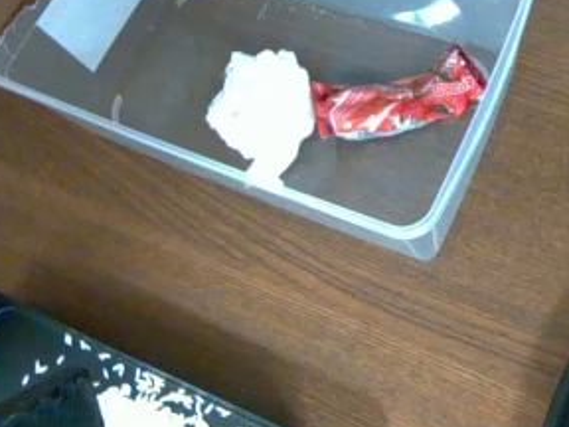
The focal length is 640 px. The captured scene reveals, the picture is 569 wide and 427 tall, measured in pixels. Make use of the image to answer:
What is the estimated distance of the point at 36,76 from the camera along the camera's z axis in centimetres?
48.2

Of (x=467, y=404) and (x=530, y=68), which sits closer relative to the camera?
(x=467, y=404)

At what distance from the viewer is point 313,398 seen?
0.405 m

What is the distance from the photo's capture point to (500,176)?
412mm

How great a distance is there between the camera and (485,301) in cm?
38.9

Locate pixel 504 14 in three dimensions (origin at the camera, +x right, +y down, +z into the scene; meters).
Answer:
(0.142, -0.129, 0.392)

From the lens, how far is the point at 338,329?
414mm

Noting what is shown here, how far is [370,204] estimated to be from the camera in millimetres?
432

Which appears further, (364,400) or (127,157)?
(127,157)

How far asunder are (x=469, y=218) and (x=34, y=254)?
31.1 centimetres

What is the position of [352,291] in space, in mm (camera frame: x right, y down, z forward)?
(45, 50, 419)

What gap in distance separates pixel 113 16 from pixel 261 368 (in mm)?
289

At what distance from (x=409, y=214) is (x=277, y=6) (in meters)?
0.207

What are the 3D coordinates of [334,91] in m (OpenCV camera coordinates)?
(0.036, -0.085, 0.448)

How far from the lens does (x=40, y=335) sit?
1.574 ft

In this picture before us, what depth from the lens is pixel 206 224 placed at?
46.9 centimetres

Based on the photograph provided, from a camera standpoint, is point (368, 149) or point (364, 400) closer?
point (364, 400)

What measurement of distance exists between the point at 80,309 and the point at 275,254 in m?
0.140

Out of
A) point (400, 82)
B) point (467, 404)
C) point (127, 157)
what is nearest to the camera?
point (467, 404)

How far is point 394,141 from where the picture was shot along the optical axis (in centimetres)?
44.0

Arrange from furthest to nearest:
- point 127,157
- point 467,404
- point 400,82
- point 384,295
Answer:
point 127,157
point 400,82
point 384,295
point 467,404

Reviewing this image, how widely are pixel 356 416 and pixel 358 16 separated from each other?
11.29 inches

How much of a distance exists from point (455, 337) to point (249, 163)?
19.1cm
